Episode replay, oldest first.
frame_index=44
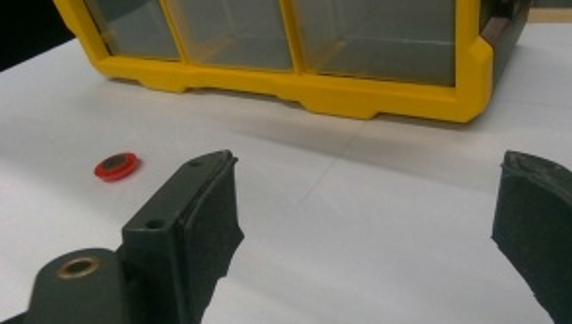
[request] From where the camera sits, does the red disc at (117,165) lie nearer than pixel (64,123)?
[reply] yes
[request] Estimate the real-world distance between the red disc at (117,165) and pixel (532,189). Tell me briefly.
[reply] 28.0 centimetres or so.
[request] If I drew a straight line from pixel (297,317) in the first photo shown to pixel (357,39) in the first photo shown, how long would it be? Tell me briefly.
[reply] About 17.8 centimetres apart.
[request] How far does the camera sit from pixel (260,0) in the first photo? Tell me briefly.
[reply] 29.8 centimetres, roughly.
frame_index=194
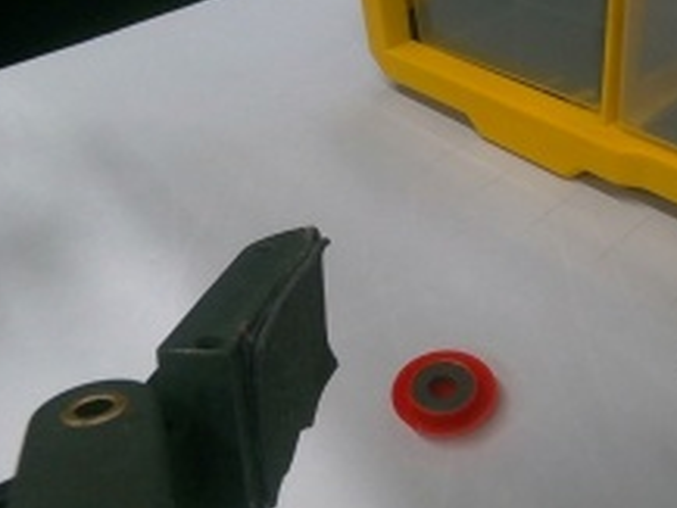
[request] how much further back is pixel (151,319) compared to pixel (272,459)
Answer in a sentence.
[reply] Pixel (151,319) is 16.2 centimetres farther back.
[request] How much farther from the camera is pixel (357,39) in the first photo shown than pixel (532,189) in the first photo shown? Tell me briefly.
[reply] Approximately 19.1 centimetres.
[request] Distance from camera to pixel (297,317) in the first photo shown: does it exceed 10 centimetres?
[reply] yes
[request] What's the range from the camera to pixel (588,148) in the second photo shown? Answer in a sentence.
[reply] I'd say 23.9 centimetres.
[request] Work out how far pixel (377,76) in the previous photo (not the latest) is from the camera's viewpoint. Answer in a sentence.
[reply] Pixel (377,76) in the previous photo (not the latest) sits about 28.0 centimetres away.
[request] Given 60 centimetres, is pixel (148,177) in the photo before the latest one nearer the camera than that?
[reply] yes
